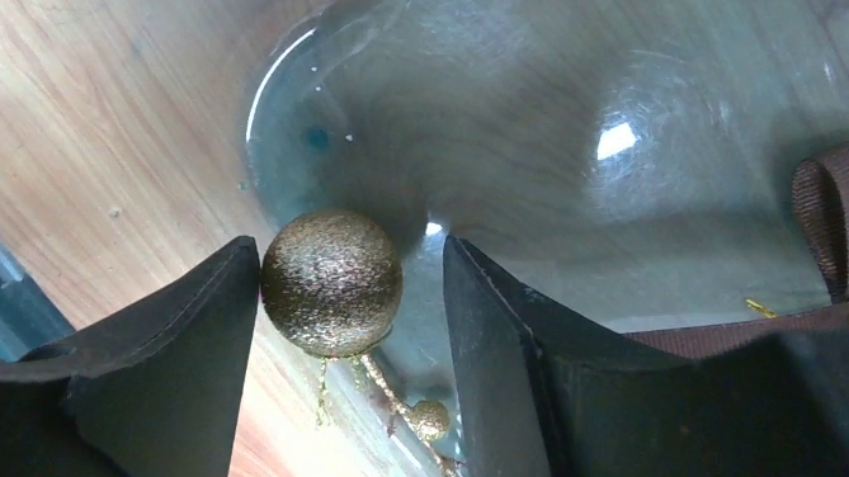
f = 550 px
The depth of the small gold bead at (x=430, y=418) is 18 cm.
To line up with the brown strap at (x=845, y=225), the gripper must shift right.
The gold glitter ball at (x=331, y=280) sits 2 cm from the gripper's fingertips.
